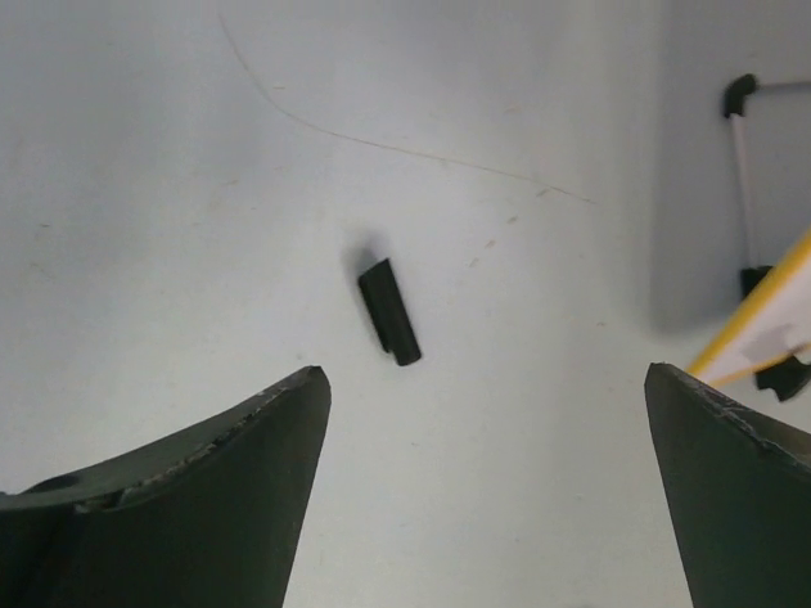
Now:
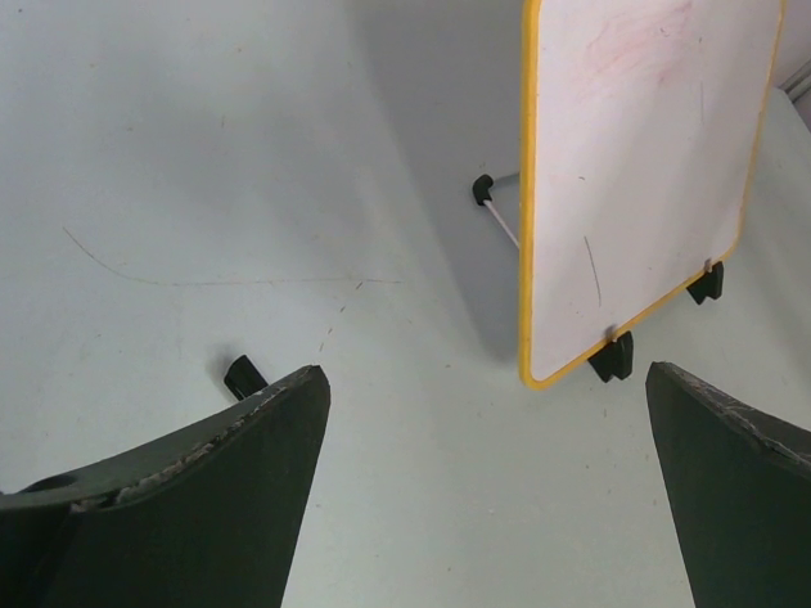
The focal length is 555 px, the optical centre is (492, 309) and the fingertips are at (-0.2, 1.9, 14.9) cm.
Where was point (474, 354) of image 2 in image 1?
[635, 317]
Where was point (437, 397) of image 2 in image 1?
[577, 358]
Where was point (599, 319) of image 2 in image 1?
[799, 335]
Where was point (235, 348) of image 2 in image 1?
[379, 244]
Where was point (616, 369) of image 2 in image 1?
[786, 389]
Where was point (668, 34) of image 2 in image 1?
out of view
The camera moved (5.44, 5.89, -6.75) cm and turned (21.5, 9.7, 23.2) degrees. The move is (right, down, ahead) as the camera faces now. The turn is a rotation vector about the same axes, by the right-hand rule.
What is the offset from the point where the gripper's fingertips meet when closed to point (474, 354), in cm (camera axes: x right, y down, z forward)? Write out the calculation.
Match in image 1: (635, 317)
Lens distortion: small
Without the rotation = (635, 317) rotated by (-21.5, -9.7, -23.2) degrees = (579, 486)
Disparity in y = 486 - 354 = 132 px
Pixels from centre = 486 - 309 = 177 px
Depth = (focal length * move down - pixels from centre * move ahead) / disparity = (555 * 5.89 - 177 * (-6.75)) / 132 = (3268.95 - (-1194.75)) / 132 = 4463.7 / 132 = 33.8 cm
Right of the camera = (x - centre x) * depth / focal length = (474 - 492) * 33.8 / 555 = -1.1 cm
Down from the camera = (y - centre y) * depth / focal length = (354 - 309) * 33.8 / 555 = 2.7 cm
From the fingertips = (right, down, depth) - fingertips = (-1.1, 2.7, 33.8) - (-0.2, 1.9, 14.9) = (-0.9, 0.8, 18.9) cm
Between the fingers? no
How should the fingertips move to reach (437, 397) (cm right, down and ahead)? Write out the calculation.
Match in image 1: (577, 358)
Lens distortion: small
Without the rotation = (577, 358) rotated by (-21.5, -9.7, -23.2) degrees = (545, 555)
Disparity in y = 555 - 397 = 158 px
Pixels from centre = 555 - 309 = 246 px
Depth = (focal length * move down - pixels from centre * move ahead) / disparity = (555 * 5.89 - 246 * (-6.75)) / 158 = (3268.95 - (-1660.5)) / 158 = 4929.45 / 158 = 31.2 cm
Right of the camera = (x - centre x) * depth / focal length = (437 - 492) * 31.2 / 555 = -3.1 cm
Down from the camera = (y - centre y) * depth / focal length = (397 - 309) * 31.2 / 555 = 4.9 cm
From the fingertips = (right, down, depth) - fingertips = (-3.1, 4.9, 31.2) - (-0.2, 1.9, 14.9) = (-2.9, 3.0, 16.3) cm
Between the fingers? no
